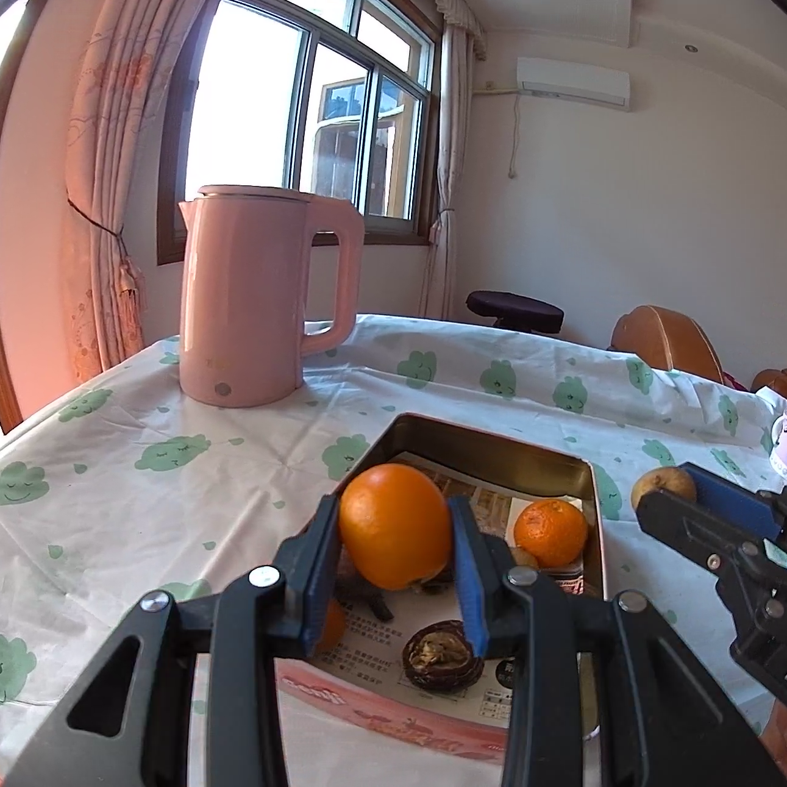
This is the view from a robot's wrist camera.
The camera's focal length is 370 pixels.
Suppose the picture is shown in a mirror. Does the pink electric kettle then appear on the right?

yes

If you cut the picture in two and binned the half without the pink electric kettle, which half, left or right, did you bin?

right

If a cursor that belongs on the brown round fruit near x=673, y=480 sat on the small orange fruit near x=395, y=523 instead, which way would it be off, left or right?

left

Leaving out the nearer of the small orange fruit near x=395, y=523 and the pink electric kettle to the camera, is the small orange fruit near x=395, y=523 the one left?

no

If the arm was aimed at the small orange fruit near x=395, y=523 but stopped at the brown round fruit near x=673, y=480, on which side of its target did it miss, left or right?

right

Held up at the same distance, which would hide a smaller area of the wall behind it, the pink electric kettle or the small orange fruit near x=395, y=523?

the small orange fruit

